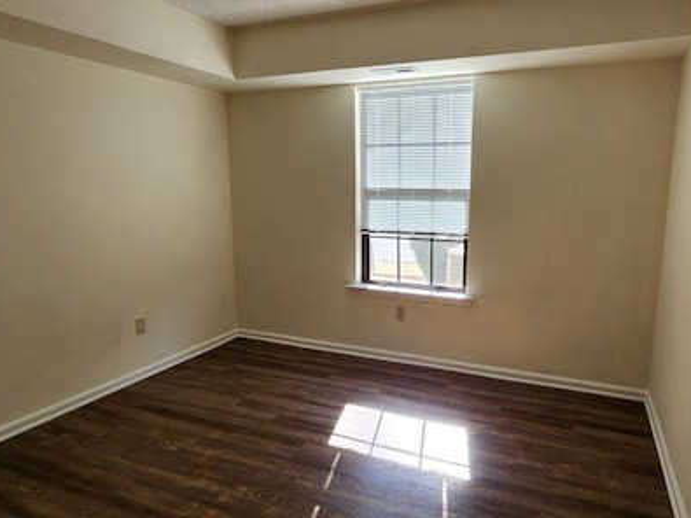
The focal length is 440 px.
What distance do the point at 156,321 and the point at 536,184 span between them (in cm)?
293

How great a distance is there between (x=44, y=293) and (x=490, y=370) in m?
2.91

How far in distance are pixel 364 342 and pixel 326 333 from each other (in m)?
0.36

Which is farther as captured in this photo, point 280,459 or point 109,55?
point 109,55

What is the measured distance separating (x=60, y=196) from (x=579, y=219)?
321cm

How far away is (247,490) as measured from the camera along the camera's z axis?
2.11 meters

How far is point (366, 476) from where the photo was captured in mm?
2126

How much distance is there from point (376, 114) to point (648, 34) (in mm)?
1819

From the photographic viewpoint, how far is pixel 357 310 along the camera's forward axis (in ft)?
11.9

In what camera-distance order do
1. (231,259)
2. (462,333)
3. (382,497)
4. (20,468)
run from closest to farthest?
(382,497)
(20,468)
(462,333)
(231,259)

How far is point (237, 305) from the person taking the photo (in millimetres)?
4223

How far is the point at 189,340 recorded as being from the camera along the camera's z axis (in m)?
3.79

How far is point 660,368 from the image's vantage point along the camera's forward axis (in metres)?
2.31

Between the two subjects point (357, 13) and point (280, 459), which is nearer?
point (280, 459)

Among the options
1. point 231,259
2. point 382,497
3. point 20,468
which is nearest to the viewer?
point 382,497

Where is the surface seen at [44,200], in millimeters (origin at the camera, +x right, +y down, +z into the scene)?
(-1703, -338, 2777)

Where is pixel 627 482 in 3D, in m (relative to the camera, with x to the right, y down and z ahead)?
(1.35, 1.06, 1.92)

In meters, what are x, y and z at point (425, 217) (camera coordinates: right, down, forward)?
(0.63, -0.31, 3.29)

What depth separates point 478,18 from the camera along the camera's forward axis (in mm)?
2440

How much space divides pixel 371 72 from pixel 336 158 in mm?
756

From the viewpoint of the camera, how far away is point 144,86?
3210 millimetres

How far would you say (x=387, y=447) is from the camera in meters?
2.35

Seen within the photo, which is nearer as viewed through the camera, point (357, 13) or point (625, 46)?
point (625, 46)
